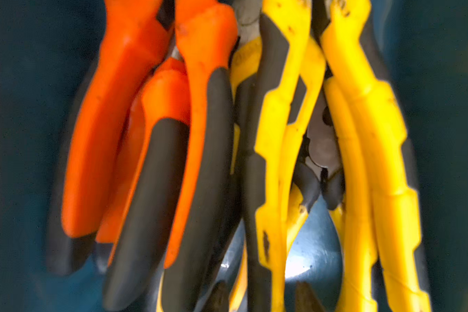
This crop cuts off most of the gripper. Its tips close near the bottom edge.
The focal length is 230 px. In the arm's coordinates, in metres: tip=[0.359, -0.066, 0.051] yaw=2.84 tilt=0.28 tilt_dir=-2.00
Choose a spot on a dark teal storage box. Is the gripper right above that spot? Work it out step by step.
Dark teal storage box: pixel (13, 80)
Where the gripper would land: (259, 293)
Offset right in the image ≈ -0.078 m
Offset up in the image ≈ 0.077 m
Image right, in the arm's axes = (cos(yaw), sin(yaw)) = (cos(2.84), sin(2.84)) = (-0.955, 0.297)
Image up, in the arm's axes = (-sin(yaw), cos(yaw)) = (-0.297, -0.955)
Move = offset right × image right + offset up × image up = -0.078 × (-0.955, 0.297) + 0.077 × (-0.297, -0.955) = (0.052, -0.097) m
Target = tip + move = (0.359, -0.066) + (0.052, -0.097) = (0.411, -0.163) m
Distance to move = √(0.052² + (-0.097)²) = 0.110 m
Lined up (within 0.02 m)? 0.110 ≥ 0.02, so no
